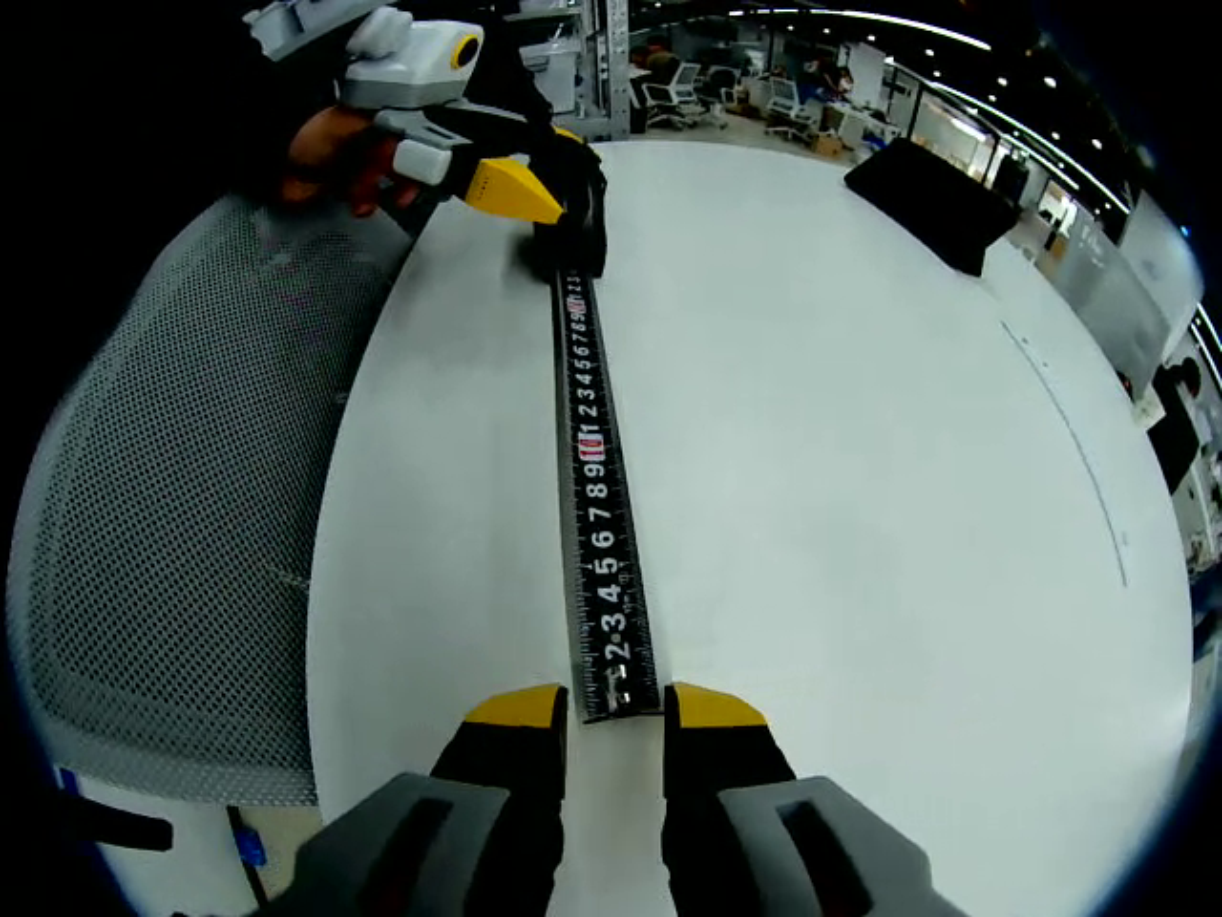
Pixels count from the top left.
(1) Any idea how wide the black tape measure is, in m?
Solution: around 0.025 meters
